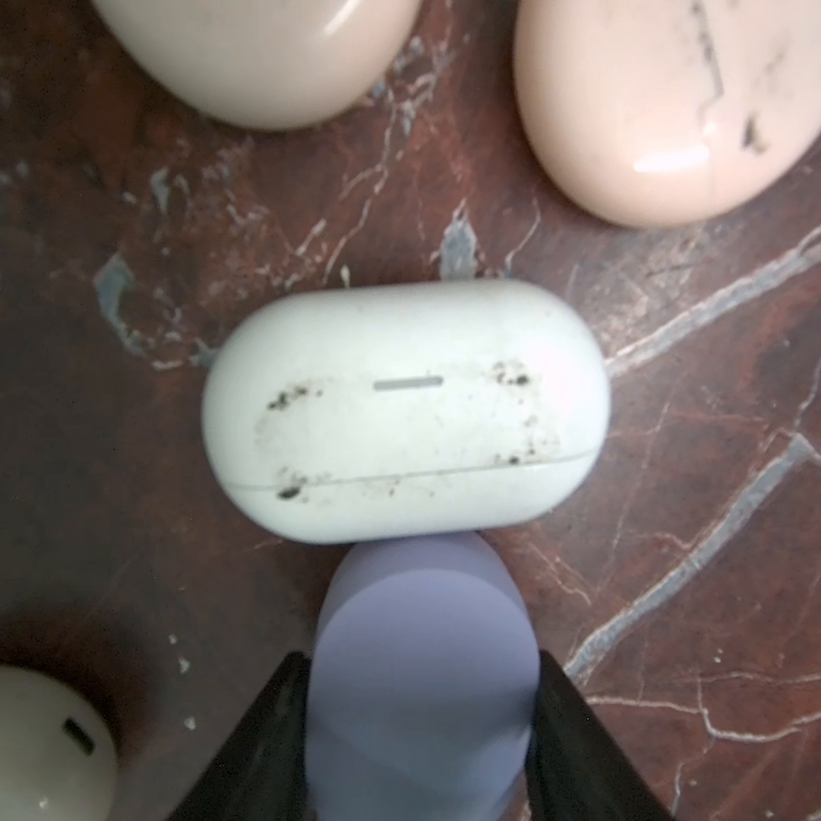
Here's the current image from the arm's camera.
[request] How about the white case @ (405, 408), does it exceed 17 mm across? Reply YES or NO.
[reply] YES
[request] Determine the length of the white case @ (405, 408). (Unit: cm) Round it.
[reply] Approx. 6 cm
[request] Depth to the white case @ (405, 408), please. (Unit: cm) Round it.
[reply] Approx. 7 cm
